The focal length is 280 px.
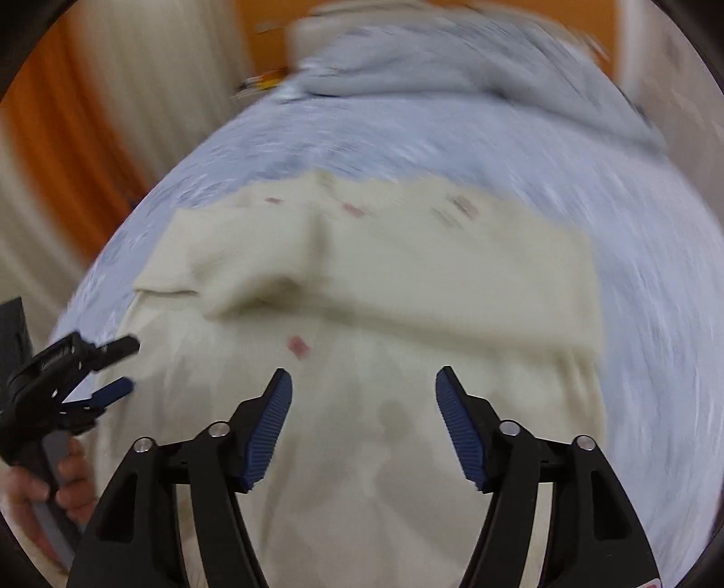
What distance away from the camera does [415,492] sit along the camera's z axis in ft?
0.489

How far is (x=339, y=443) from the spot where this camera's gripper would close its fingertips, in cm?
7.4

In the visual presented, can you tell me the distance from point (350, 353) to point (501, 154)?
0.437m

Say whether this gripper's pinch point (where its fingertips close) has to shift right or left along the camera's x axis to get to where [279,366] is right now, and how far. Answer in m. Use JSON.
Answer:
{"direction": "left", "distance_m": 0.066}

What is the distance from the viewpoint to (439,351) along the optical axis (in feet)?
0.671

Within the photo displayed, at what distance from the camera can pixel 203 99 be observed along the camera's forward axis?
112.0 centimetres

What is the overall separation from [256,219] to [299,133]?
374 millimetres

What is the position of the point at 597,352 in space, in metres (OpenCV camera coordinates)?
(0.214, 0.043, 0.188)

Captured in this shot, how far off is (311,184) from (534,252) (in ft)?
0.961

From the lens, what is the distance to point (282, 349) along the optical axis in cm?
21.7

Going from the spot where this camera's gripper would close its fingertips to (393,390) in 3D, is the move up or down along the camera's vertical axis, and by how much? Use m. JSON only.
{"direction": "down", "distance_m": 0.024}

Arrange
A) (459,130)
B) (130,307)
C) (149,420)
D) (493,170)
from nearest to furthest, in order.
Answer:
(149,420) < (130,307) < (493,170) < (459,130)

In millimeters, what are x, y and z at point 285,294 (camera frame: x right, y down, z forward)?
(-68, -9, 239)

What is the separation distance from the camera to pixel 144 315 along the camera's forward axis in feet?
0.847

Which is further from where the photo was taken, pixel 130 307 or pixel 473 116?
pixel 473 116

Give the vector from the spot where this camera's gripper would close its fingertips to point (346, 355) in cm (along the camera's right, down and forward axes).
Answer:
(-1.4, 0.1, 8.1)

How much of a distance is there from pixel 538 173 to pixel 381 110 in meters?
0.422

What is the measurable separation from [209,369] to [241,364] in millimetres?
34

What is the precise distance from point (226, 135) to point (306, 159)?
43.4cm

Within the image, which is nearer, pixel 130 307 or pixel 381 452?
pixel 381 452

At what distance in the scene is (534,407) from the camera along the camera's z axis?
16.7cm

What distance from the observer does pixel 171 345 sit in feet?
0.759

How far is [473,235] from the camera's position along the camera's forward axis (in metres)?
0.275

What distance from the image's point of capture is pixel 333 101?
0.677 m

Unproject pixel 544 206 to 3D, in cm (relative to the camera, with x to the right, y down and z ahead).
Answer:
(24.7, -13.5, 31.0)

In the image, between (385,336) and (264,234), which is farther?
(264,234)

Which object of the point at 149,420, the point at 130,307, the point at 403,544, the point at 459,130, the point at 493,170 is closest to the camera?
the point at 403,544
